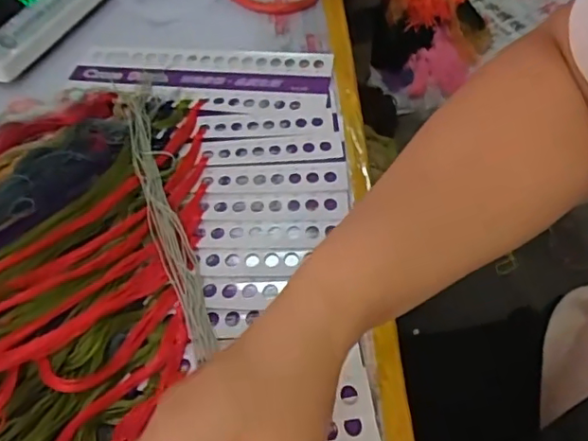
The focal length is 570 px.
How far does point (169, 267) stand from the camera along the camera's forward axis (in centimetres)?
37.8

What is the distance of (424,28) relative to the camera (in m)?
1.416

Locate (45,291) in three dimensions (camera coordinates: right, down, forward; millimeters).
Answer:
(-151, 43, 348)

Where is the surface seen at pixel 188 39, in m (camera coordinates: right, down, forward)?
(-0.103, -0.177, 0.559)

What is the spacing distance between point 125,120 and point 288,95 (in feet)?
0.460

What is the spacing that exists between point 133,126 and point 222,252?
0.471 feet

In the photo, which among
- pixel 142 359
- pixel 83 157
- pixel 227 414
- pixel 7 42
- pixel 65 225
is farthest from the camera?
pixel 7 42

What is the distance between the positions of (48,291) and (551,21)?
333 millimetres

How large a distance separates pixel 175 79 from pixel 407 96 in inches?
35.92

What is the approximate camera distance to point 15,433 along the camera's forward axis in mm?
293

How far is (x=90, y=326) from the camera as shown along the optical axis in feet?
1.130

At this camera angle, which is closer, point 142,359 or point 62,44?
point 142,359

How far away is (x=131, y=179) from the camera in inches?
16.67

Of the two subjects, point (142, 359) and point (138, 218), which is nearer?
point (142, 359)

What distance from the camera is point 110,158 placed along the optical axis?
1.461ft

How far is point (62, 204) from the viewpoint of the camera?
0.400 m

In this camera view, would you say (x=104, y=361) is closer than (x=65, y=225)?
Yes

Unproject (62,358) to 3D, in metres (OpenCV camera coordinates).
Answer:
(-0.136, 0.081, 0.335)

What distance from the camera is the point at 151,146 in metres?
0.448

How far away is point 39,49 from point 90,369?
0.337 m

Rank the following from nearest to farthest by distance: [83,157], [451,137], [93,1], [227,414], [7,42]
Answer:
[227,414]
[451,137]
[83,157]
[7,42]
[93,1]

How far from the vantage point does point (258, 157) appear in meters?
0.451

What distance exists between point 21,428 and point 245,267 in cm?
16.0
